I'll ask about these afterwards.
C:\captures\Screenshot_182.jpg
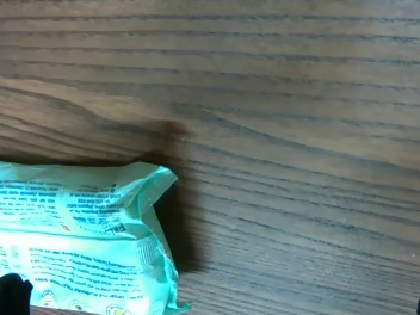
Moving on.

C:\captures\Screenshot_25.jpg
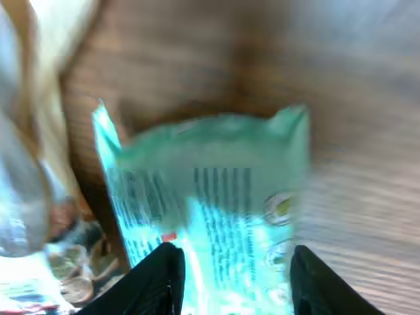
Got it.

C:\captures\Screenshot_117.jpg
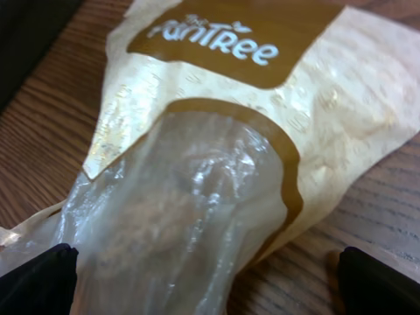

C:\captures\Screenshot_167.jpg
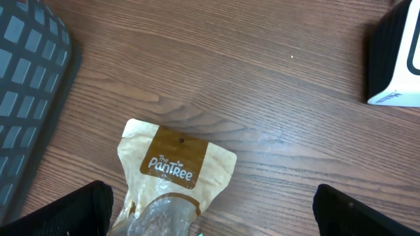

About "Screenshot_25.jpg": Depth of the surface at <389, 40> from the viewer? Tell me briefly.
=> Maybe 90 mm.
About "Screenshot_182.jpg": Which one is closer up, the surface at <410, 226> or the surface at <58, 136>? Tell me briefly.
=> The surface at <410, 226> is nearer.
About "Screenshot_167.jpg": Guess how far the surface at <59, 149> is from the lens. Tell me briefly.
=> Around 307 mm.
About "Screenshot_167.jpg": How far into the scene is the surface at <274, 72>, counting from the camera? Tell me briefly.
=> Somewhere near 306 mm.
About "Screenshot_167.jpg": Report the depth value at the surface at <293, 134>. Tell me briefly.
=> 294 mm.
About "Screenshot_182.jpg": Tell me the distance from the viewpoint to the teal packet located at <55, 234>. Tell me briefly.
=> Around 170 mm.
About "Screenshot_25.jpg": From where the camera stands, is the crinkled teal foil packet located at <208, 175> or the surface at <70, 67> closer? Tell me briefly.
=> Pretty sure it's the crinkled teal foil packet located at <208, 175>.
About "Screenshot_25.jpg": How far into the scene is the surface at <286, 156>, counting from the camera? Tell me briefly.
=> About 98 mm from the camera.
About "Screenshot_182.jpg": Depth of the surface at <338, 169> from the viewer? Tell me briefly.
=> 150 mm or so.
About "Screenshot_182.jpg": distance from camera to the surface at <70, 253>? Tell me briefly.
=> It's about 171 mm away.
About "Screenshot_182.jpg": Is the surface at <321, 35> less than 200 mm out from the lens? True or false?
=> true
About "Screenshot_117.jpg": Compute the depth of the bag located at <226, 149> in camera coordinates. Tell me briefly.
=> I'd say 89 mm.
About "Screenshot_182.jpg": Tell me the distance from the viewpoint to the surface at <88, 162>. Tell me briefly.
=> Somewhere near 181 mm.
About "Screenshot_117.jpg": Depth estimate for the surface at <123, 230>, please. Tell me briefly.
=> Close to 93 mm.
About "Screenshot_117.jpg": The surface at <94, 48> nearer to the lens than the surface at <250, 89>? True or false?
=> false
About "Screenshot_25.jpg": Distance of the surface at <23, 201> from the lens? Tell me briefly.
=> I'd say 100 mm.
